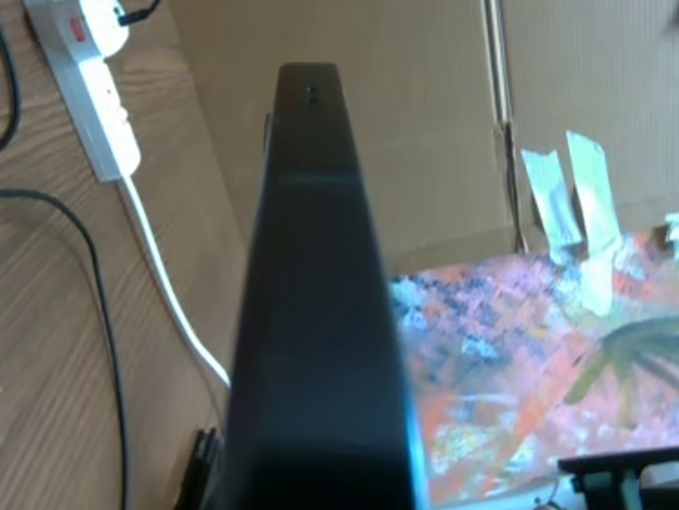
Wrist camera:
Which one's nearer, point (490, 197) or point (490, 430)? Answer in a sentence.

From the camera's viewpoint, the closer of point (490, 197) and point (490, 430) is point (490, 197).

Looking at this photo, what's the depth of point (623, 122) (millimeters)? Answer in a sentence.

The photo places point (623, 122) at a depth of 904 mm.

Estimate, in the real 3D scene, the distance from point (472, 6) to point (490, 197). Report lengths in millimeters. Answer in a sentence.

The distance from point (472, 6) to point (490, 197) is 287 mm.

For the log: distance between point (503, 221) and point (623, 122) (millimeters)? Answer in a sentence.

Measured in 3D, the distance from point (503, 221) to point (623, 122) is 226 mm.

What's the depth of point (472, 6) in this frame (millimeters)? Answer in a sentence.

Relative to the camera, point (472, 6) sits at a depth of 827 mm.

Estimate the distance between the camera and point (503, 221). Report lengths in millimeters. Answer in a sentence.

Point (503, 221) appears at a camera distance of 966 mm.

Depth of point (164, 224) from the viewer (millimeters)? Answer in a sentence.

Relative to the camera, point (164, 224) sits at a depth of 639 mm.

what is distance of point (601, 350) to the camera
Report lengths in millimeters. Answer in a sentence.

Seen from the camera, point (601, 350) lies at a depth of 1090 mm.

